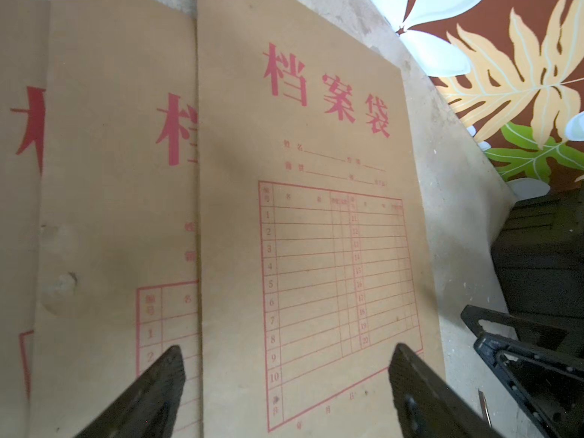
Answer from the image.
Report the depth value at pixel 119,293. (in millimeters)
121
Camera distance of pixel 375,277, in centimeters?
22.5
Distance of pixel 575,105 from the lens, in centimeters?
36.6
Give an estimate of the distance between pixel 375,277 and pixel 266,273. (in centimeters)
11.0
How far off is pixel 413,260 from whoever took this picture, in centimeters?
26.7
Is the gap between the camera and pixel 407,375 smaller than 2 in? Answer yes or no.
no
